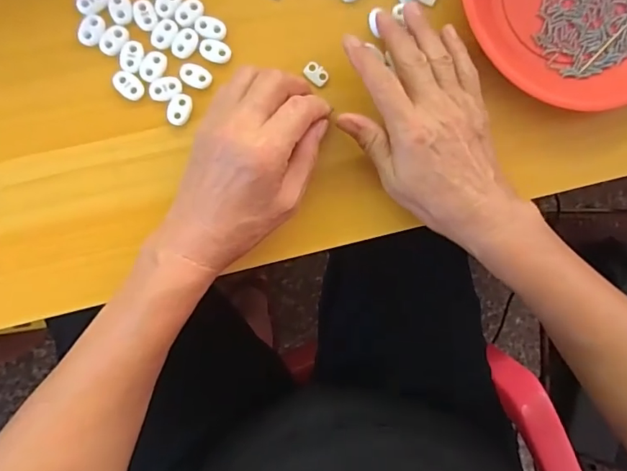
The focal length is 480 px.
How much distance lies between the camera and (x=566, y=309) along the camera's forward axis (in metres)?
0.310

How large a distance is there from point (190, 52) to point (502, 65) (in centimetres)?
23.4

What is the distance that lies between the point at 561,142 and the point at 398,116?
17.6 centimetres

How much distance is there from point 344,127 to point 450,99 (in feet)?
0.248

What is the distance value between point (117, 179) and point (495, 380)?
38.9 centimetres

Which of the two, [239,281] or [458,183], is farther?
[239,281]

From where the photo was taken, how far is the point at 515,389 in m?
0.463

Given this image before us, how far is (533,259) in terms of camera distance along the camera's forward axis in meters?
0.309

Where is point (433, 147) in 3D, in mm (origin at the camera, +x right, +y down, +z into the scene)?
(80, -59, 311)

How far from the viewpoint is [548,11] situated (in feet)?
1.221

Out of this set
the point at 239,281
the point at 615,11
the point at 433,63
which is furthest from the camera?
the point at 239,281

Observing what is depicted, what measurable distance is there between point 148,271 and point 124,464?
131 millimetres

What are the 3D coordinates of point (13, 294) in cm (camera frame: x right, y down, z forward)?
(-20.4, 3.8, 35.0)

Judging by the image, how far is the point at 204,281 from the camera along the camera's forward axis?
0.322 m

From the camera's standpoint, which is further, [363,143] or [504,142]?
[504,142]

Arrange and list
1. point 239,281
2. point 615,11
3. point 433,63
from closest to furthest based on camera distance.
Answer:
point 433,63
point 615,11
point 239,281

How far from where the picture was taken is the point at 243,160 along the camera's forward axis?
299mm

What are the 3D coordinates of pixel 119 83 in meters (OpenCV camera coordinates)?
(-0.136, -0.109, 0.344)

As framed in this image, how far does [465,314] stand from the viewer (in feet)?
1.569

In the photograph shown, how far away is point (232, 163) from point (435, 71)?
0.156 m

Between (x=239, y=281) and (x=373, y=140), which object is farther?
(x=239, y=281)

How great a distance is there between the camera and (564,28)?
0.373 metres

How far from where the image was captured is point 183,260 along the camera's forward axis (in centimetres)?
31.2
